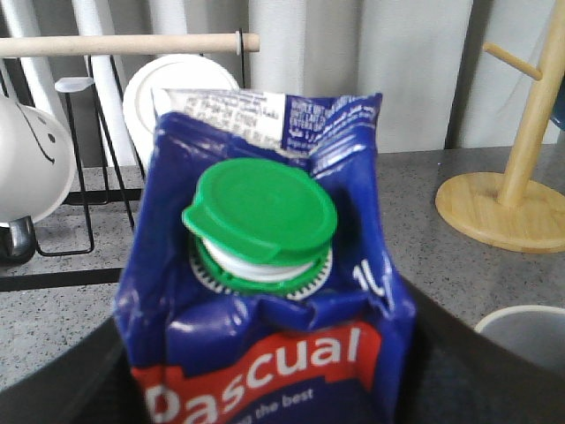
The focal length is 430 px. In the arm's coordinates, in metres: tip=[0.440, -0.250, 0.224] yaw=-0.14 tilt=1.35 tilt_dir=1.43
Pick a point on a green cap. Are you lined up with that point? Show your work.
Green cap: at (259, 208)
Where the gripper would land, going straight down: (280, 318)
Error right in the picture ≈ -0.006 m
Error up in the picture ≈ -0.013 m (measured parallel to the ground, though from here the point appears above the landing spot)
Picture right, in the arm's axes = (cos(yaw), sin(yaw)) = (cos(-0.14), sin(-0.14)) = (0.990, -0.140)
Picture up, in the arm's axes = (-sin(yaw), cos(yaw)) = (0.140, 0.990)
Move = error right · picture right + error up · picture up = -0.006 · (0.990, -0.140) + (-0.013) · (0.140, 0.990) = (-0.008, -0.012) m
Goal = tip + move = (0.440, -0.250) + (-0.008, -0.012) = (0.432, -0.262) m
Length of the move = √((-0.008)² + (-0.012)²) = 0.014 m
Lined up (within 0.02 m)? 0.014 < 0.02, so yes
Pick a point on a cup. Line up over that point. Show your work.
Cup: at (528, 330)
Where the gripper would land, going straight down: (280, 318)
Error right in the picture ≈ 0.117 m
Error up in the picture ≈ 0.057 m (measured parallel to the ground, though from here the point appears below the landing spot)
Picture right, in the arm's axes = (cos(yaw), sin(yaw)) = (cos(-0.14), sin(-0.14)) = (0.990, -0.140)
Picture up, in the arm's axes = (-sin(yaw), cos(yaw)) = (0.140, 0.990)
Move = error right · picture right + error up · picture up = 0.117 · (0.990, -0.140) + 0.057 · (0.140, 0.990) = (0.124, 0.040) m
Goal = tip + move = (0.440, -0.250) + (0.124, 0.040) = (0.564, -0.210) m
Length of the move = √(0.124² + 0.040²) = 0.130 m
Lined up to begin with (within 0.02 m)? 0.130 ≥ 0.02, so no
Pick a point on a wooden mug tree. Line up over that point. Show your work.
Wooden mug tree: at (507, 211)
Where the gripper would land, going straight down: (280, 318)
Error right in the picture ≈ 0.221 m
Error up in the picture ≈ 0.261 m
Picture right, in the arm's axes = (cos(yaw), sin(yaw)) = (cos(-0.14), sin(-0.14)) = (0.990, -0.140)
Picture up, in the arm's axes = (-sin(yaw), cos(yaw)) = (0.140, 0.990)
Move = error right · picture right + error up · picture up = 0.221 · (0.990, -0.140) + 0.261 · (0.140, 0.990) = (0.255, 0.227) m
Goal = tip + move = (0.440, -0.250) + (0.255, 0.227) = (0.695, -0.023) m
Length of the move = √(0.255² + 0.227²) = 0.341 m
Lined up to begin with (within 0.02 m)? 0.341 ≥ 0.02, so no
